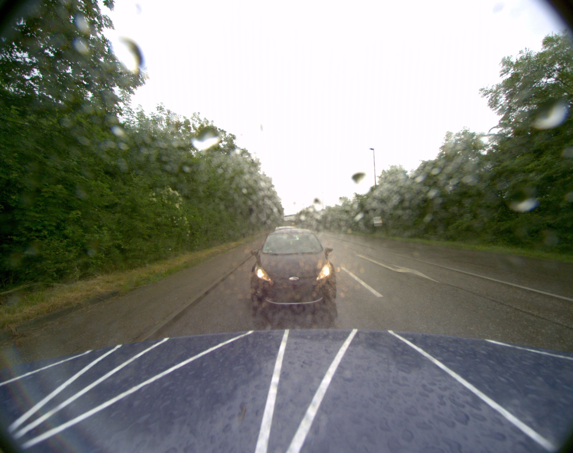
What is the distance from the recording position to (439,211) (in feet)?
48.5

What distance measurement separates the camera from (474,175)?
11669 millimetres

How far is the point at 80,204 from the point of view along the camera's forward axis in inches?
205

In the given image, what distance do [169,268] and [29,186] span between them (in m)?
4.47

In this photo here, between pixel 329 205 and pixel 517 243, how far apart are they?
55.3m

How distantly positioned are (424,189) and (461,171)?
2.75 meters

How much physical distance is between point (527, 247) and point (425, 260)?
229 inches

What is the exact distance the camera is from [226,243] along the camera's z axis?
16.8 metres

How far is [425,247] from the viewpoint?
12.5 m

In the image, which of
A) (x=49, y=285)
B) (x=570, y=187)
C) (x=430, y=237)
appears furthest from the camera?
(x=430, y=237)

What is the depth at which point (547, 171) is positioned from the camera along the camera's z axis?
819 cm

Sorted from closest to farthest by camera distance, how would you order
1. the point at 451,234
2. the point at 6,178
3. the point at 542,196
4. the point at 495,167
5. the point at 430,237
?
the point at 6,178, the point at 542,196, the point at 495,167, the point at 451,234, the point at 430,237

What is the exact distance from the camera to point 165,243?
8.71m

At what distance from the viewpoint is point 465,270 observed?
6.63 metres

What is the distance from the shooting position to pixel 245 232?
24093mm

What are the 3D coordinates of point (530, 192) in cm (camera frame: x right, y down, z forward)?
(1067, -157, 885)

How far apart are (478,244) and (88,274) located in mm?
16890

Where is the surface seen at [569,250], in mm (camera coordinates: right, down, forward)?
(10674, 804, 7618)

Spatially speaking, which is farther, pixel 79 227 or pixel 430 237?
pixel 430 237

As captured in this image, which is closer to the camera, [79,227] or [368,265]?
[79,227]

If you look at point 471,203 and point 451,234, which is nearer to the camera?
point 471,203

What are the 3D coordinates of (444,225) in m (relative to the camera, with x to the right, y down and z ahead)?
(11.37, -0.22, 14.61)

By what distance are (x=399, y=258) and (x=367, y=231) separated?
2237 cm
